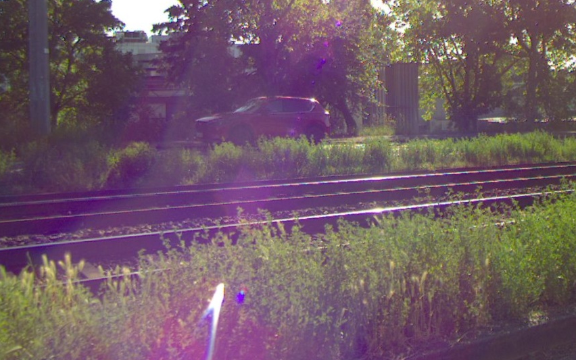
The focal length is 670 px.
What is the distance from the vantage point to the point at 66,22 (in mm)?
24054

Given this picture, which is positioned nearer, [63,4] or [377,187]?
[377,187]

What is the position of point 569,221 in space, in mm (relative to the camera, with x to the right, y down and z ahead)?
(2256, 317, 5343)

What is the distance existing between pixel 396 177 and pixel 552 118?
31364mm

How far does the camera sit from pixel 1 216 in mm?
8931

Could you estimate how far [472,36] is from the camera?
38.1m

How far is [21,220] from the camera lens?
8.95m

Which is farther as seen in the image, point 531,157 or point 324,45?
point 324,45

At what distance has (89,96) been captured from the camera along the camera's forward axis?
27398mm

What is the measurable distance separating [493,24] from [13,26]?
982 inches

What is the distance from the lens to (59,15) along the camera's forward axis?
2540 centimetres

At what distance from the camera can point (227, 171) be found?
40.3ft

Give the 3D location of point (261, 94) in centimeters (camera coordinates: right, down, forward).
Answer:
(-134, -426, 3442)

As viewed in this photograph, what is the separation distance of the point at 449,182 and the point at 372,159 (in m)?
1.71

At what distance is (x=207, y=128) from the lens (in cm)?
2002

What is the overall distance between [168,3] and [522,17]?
21117 millimetres

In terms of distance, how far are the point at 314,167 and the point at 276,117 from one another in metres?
8.17

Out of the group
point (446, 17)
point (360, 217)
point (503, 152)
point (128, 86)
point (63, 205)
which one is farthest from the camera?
point (446, 17)

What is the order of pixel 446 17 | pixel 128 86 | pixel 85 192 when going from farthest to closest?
pixel 446 17
pixel 128 86
pixel 85 192

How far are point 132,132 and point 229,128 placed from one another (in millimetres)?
6264

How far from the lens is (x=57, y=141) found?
1774 cm

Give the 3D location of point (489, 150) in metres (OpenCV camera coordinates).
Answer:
(4.82, -0.69, 15.83)

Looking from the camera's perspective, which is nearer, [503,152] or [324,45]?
[503,152]
